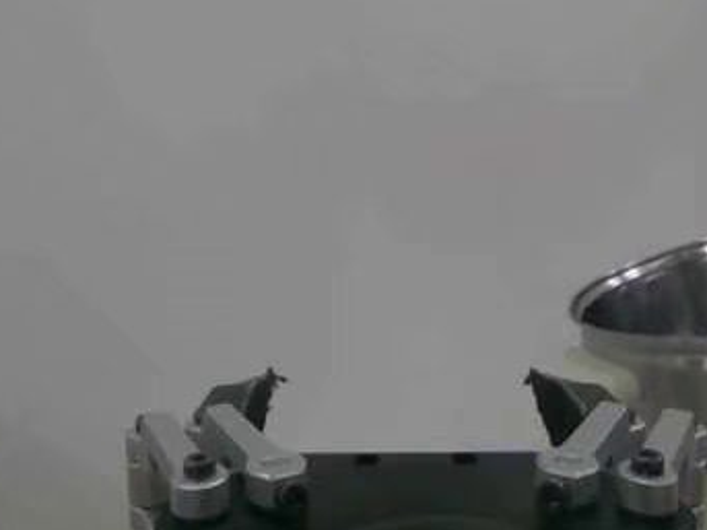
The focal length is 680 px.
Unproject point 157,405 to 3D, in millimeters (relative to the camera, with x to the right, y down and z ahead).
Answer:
(-212, 151, 748)

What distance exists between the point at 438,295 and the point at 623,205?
0.218m

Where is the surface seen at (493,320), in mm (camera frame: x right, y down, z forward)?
(149, 58, 722)

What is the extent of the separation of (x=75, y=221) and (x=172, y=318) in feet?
0.471

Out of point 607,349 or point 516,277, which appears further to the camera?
point 516,277

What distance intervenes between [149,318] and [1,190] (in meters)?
0.205

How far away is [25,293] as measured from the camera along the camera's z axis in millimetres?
735

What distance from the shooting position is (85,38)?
0.682 meters

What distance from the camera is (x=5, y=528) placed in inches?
30.94

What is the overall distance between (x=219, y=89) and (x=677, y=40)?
46.9cm

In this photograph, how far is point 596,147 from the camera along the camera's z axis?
689mm

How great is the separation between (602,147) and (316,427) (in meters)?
0.426

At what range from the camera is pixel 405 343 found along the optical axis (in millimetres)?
728

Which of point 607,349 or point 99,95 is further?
point 99,95

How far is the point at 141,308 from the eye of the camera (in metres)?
0.730

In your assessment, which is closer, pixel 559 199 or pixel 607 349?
pixel 607 349

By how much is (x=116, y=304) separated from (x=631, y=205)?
0.557m

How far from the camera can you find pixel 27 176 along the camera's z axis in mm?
712

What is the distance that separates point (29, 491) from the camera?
30.51 inches

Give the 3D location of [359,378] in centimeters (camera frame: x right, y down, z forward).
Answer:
(0.7, 12.1, 73.7)

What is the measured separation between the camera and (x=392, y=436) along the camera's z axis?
0.746m
